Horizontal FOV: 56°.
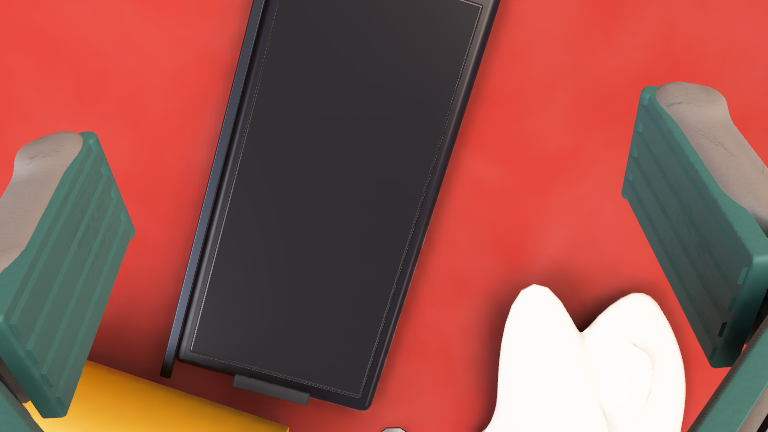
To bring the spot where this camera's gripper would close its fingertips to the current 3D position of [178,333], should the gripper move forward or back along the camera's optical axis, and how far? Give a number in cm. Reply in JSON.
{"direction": "forward", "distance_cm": 12.0}

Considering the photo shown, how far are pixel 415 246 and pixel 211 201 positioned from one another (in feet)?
0.236

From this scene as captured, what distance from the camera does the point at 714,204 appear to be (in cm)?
10.4

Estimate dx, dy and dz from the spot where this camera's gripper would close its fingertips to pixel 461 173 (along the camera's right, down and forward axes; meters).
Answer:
(0.030, -0.004, 0.118)

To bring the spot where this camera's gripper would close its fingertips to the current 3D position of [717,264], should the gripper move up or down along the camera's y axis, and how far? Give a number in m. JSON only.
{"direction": "down", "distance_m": 0.018}

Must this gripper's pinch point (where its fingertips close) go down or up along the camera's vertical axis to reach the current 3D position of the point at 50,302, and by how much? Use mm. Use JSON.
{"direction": "down", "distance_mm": 24}

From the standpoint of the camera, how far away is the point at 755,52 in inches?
9.69

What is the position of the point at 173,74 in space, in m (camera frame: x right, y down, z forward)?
(-0.072, -0.048, 0.246)

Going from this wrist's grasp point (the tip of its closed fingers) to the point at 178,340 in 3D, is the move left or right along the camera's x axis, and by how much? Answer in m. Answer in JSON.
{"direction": "left", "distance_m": 0.071}

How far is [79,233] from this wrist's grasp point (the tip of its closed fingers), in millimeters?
53

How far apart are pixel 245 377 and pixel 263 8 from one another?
0.421ft

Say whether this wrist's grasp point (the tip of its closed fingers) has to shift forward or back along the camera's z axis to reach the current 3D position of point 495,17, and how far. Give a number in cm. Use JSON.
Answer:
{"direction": "forward", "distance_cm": 10.2}

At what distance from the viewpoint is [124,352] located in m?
0.267

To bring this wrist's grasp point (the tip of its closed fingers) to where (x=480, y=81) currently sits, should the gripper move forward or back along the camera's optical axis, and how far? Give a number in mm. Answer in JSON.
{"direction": "forward", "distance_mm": 111}

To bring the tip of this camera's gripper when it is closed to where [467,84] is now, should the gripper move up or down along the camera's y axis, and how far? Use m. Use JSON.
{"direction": "up", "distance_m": 0.033}

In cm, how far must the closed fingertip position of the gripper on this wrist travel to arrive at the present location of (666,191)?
5.2

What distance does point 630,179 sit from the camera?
0.137 metres

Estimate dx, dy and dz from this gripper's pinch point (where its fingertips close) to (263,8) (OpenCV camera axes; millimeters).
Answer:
(-37, -56, 97)

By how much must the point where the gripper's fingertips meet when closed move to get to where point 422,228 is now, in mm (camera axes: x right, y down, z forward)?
(16, 15, 115)
